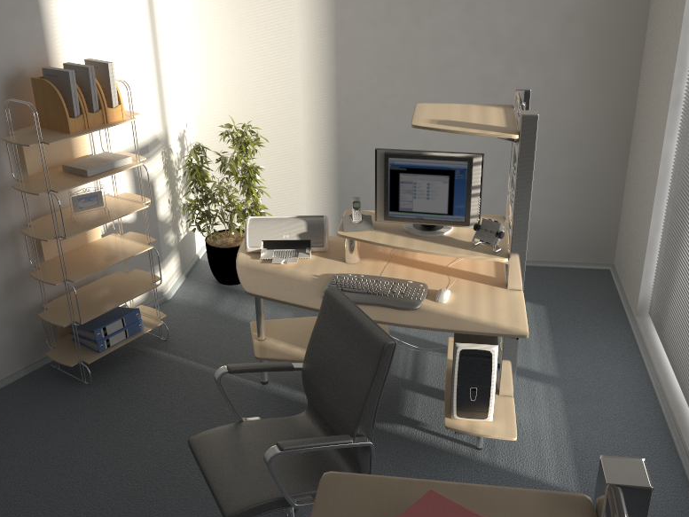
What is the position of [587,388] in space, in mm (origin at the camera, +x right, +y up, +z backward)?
(1297, -696, -4231)

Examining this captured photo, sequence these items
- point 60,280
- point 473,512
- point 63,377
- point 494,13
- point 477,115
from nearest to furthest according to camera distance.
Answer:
point 473,512
point 477,115
point 60,280
point 63,377
point 494,13

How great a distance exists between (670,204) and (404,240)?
1.63 metres

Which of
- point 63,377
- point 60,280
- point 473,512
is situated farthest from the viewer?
point 63,377

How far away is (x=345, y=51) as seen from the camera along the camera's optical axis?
17.1 ft

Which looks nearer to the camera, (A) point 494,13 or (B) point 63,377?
(B) point 63,377

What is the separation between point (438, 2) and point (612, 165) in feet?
5.18

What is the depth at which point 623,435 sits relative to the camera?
3865mm

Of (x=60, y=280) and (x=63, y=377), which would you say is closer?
(x=60, y=280)

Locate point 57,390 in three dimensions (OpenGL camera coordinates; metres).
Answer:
(-1.58, -0.72, -4.28)

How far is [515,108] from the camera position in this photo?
12.5 feet

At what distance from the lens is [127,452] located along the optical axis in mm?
3789

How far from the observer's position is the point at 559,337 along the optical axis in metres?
4.72

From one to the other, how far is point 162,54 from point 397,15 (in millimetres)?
1525

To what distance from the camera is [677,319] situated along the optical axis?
416 cm

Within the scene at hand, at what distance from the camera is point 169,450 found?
12.5 feet

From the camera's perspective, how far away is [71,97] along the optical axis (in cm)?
389

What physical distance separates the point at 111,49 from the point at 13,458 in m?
2.27

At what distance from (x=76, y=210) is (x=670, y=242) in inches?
128

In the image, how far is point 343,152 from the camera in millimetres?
5497

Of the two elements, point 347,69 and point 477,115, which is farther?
point 347,69

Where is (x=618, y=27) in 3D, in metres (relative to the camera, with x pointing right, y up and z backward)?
(1.70, 1.43, -4.91)

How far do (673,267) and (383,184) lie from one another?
1686mm
